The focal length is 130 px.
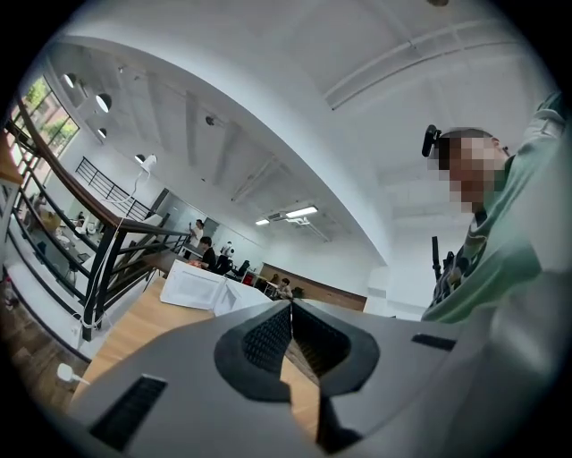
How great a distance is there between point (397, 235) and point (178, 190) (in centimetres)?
820.1

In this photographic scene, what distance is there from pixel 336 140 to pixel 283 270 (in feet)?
15.707

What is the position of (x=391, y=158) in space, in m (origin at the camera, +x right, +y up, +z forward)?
(1.753, 1.237, 1.796)

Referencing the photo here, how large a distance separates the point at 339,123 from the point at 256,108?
134.6 cm

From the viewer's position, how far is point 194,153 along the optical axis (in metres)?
4.197

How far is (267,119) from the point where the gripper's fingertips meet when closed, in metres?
1.326

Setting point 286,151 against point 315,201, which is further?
point 315,201

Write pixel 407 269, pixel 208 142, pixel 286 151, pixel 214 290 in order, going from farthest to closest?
pixel 208 142 > pixel 407 269 > pixel 286 151 > pixel 214 290

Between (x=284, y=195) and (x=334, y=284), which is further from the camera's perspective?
(x=284, y=195)

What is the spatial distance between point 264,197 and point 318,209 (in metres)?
2.576

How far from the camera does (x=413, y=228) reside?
2335 millimetres

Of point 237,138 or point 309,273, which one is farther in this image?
point 309,273

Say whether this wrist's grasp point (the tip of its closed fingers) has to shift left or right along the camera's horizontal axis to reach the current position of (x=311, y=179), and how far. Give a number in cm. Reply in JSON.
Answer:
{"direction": "right", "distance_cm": 23.5}

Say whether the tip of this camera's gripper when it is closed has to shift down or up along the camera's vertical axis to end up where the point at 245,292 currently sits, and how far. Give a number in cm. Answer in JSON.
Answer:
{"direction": "down", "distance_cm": 32.3}

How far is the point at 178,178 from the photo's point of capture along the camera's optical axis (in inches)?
197.86

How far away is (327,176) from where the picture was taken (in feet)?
4.338

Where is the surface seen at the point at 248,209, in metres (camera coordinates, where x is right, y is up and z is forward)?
(-2.014, 1.120, 6.756)

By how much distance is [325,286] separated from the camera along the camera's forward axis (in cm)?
357.0

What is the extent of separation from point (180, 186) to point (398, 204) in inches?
314.04

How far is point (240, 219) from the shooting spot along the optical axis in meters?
6.668

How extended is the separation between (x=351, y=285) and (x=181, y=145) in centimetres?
744.8

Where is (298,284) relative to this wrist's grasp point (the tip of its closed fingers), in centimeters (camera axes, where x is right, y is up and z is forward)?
(33.8, -176.7, 427.3)

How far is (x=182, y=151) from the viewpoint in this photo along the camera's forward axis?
429.0 cm

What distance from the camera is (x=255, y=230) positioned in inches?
276.32

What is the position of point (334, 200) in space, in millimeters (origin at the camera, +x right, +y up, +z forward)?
(536, 350, 1474)

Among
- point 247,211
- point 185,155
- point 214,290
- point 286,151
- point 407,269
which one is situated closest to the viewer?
point 214,290

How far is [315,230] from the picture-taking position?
155.51 inches
